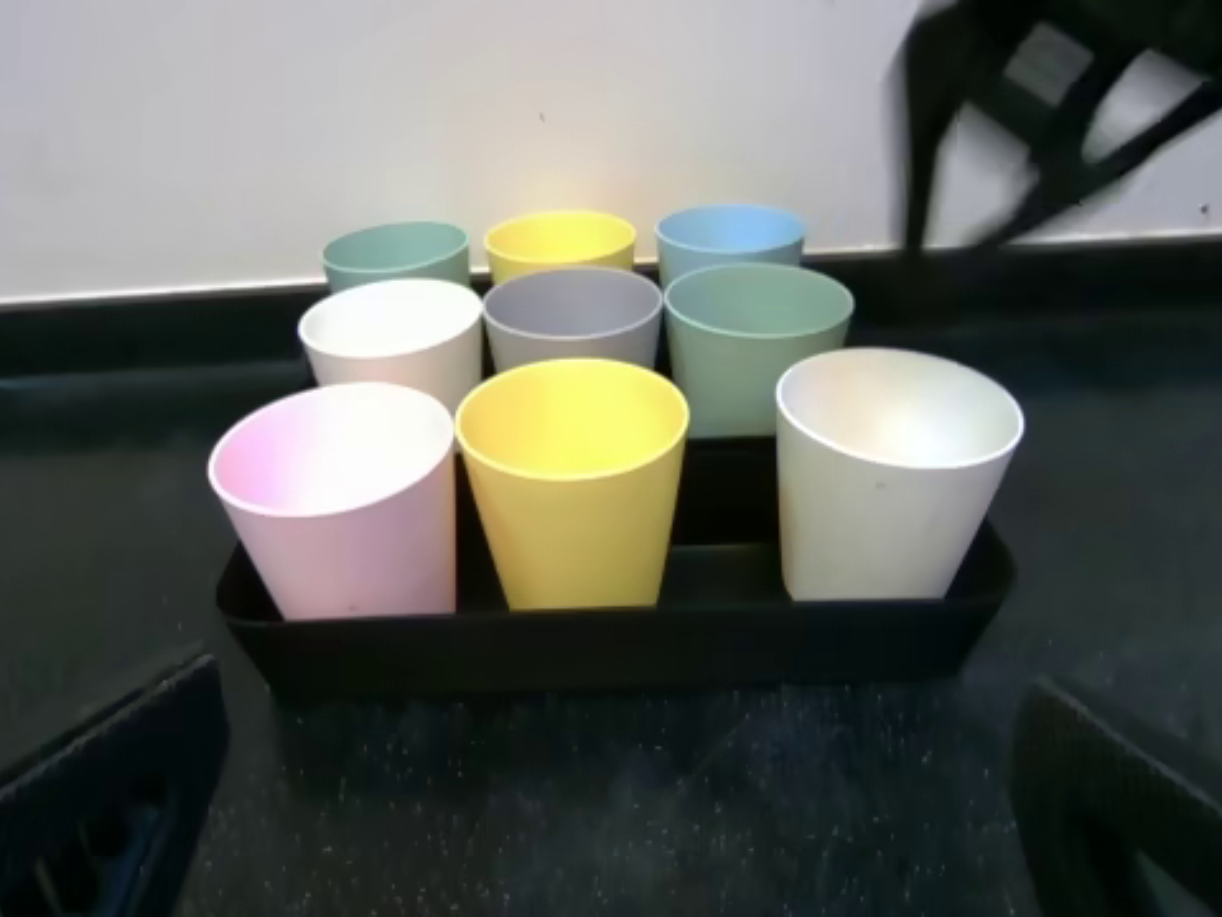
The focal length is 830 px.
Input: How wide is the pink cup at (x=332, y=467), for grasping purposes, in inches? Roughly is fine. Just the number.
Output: 3
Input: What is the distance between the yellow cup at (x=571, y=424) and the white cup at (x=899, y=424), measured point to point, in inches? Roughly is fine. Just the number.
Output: 5
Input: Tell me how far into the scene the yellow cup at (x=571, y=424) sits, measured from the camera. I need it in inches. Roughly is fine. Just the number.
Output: 12
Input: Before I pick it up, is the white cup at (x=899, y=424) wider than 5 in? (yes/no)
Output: no
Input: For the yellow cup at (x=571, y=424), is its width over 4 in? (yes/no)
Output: no
